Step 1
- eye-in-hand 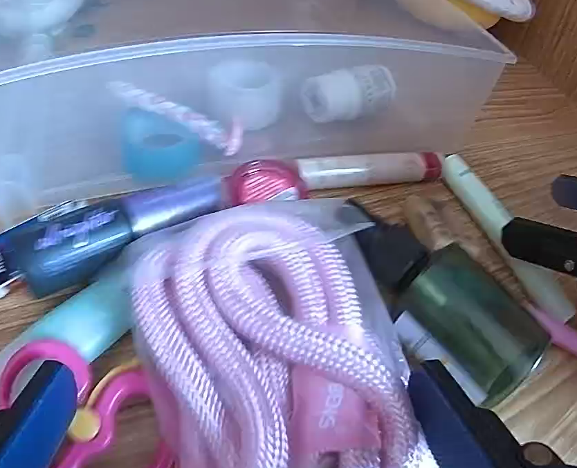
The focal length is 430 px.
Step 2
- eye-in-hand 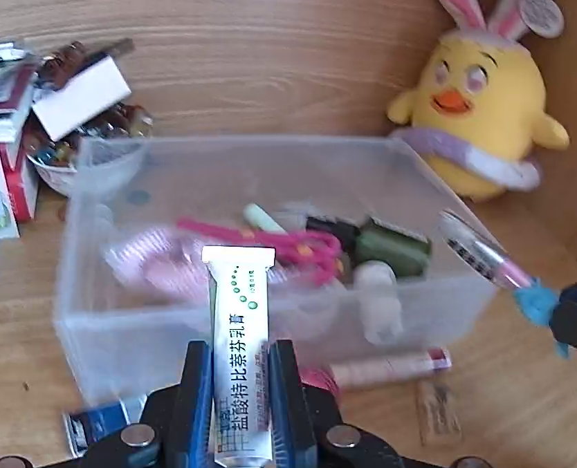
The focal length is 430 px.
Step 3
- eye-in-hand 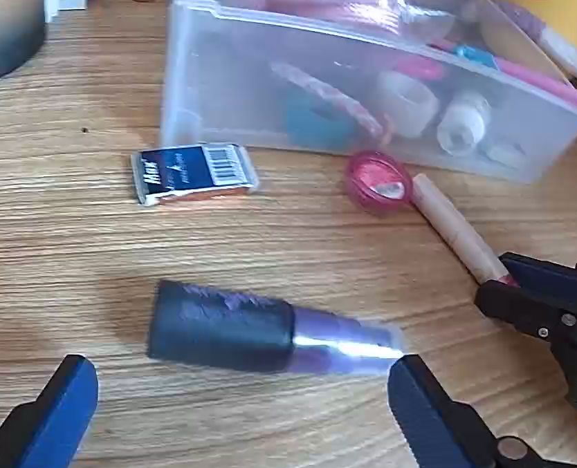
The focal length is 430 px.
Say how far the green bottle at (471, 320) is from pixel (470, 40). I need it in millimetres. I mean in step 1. 166
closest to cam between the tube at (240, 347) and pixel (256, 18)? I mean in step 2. tube at (240, 347)
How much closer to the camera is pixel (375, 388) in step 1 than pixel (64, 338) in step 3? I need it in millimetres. 30
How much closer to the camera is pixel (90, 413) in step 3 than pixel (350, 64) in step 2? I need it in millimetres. 339
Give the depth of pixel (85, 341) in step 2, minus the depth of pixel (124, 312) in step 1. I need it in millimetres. 32
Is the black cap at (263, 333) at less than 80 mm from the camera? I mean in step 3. no
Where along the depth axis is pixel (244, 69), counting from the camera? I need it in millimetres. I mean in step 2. 395
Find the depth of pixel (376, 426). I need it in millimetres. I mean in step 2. 224
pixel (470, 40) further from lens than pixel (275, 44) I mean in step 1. yes
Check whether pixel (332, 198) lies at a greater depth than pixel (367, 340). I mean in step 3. yes
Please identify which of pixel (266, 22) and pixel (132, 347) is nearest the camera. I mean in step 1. pixel (132, 347)
